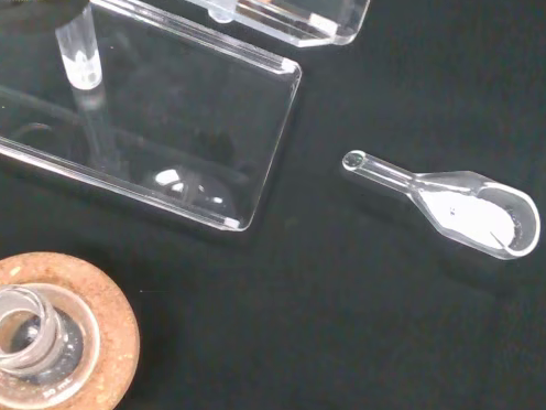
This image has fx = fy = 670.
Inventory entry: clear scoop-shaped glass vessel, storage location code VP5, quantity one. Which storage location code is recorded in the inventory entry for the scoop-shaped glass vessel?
The recorded storage location code is VP5.
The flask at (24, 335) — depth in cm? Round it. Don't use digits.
twenty-four centimetres
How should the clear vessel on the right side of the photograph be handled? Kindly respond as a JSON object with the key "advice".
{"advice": "Grip it gently by the narrow neck and keep it level, so that it does not break and its contents do not spill."}
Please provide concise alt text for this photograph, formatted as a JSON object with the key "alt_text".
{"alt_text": "Transparent laboratory-style items on a dark surface, including a scoop-shaped glass vessel holding a white substance, a clear plastic container and a round glass item on a cork-like ring."}
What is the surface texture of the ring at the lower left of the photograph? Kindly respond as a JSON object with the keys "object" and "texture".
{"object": "ring at the lower left", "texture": "speckled and granular, resembling cork"}
